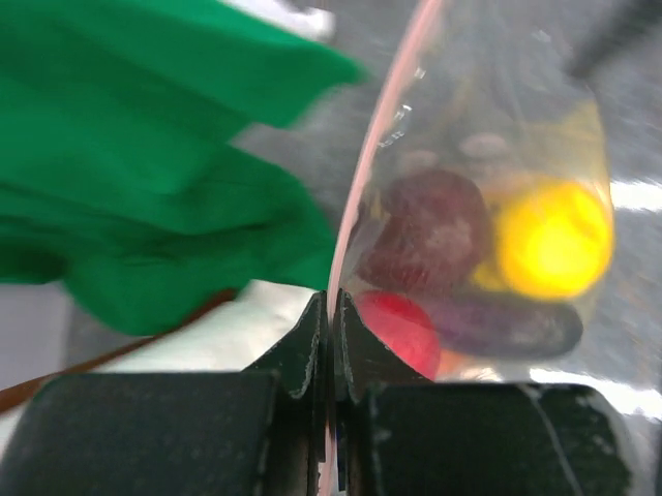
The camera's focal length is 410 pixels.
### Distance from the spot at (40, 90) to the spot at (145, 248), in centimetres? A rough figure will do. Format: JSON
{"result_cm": 29}

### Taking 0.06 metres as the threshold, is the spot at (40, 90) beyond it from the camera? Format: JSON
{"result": true}

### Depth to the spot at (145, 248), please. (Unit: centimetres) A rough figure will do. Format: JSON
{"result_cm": 43}

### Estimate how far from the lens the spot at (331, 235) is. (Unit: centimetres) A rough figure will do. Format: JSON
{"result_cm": 44}

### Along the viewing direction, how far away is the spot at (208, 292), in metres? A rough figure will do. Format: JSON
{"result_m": 0.42}

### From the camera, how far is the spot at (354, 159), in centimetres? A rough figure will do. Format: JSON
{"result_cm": 44}

